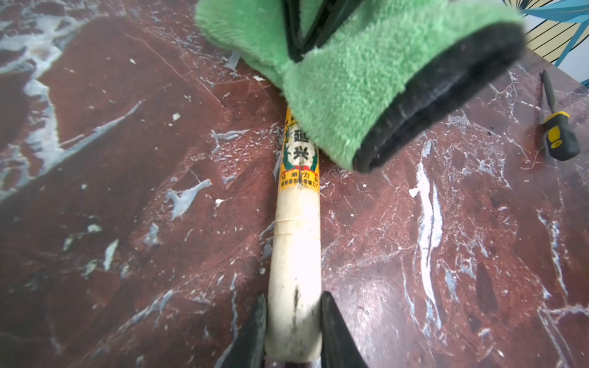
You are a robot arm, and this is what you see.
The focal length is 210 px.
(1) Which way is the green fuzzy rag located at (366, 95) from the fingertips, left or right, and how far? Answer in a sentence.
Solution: My estimate is 3.0 cm right.
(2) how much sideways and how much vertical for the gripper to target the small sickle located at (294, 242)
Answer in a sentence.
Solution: Shift it 0.0 cm right and 2.4 cm up.
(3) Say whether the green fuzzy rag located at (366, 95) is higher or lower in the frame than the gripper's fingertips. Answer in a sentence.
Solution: The green fuzzy rag located at (366, 95) is higher in the frame.
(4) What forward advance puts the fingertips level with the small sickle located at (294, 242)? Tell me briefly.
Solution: The small sickle located at (294, 242): 0.9 cm.
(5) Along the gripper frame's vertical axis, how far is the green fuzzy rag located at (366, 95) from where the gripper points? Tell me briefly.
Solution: Estimate: 8.0 cm up.
